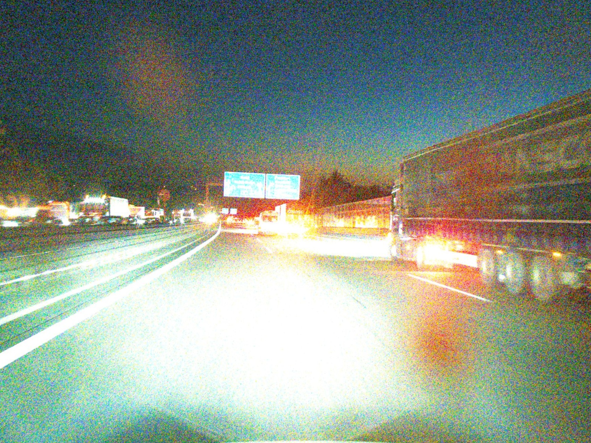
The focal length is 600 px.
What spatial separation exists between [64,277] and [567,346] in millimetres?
10610

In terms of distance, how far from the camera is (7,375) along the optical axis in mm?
5890

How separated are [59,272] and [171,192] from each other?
2556 cm

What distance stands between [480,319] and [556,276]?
10.8 feet

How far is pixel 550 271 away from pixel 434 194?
24.0ft

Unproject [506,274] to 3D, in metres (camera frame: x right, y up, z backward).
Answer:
(4.95, -1.18, -14.29)

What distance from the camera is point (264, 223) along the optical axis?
64002 millimetres

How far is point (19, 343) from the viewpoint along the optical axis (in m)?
7.23

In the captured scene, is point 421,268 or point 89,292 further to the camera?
point 421,268

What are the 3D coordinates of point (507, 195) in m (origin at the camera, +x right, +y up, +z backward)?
(4.91, 0.58, -14.06)

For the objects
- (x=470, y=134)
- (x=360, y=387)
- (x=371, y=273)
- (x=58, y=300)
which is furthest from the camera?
(x=371, y=273)

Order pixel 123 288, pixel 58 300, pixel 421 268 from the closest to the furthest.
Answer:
pixel 58 300 → pixel 123 288 → pixel 421 268

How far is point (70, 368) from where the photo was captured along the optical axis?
20.4 feet

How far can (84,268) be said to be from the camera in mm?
15735

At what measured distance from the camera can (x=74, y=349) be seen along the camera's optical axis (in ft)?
23.3

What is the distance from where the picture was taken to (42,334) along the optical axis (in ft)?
26.1

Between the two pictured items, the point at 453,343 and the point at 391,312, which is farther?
the point at 391,312

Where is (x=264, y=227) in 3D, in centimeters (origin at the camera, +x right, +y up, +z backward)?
(-331, -58, -6396)

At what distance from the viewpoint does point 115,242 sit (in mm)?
17879

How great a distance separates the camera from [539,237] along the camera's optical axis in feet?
41.1

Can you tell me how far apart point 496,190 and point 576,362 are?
8.24 meters

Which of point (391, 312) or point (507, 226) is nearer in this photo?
point (391, 312)

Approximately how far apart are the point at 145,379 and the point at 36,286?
712 cm
